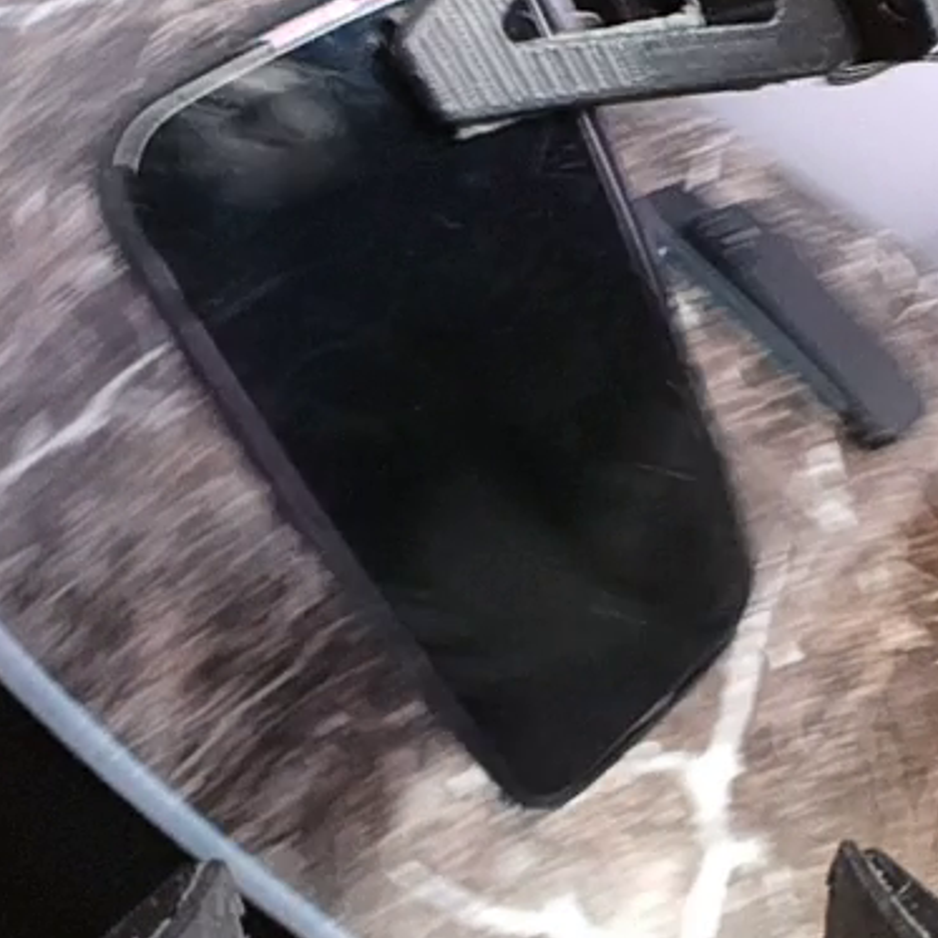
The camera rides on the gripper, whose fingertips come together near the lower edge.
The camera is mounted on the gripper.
**wrist camera vertical offset from the tool axis to the black rubbery phone case at (242, 418)**
up 4.7 centimetres

**The black rubbery phone case at (242, 418) — how far ahead of the fingertips along the approach axis?**
3.8 centimetres

**lateral delta fingertips to the black rubbery phone case at (242, 418)**
left 3.8 centimetres

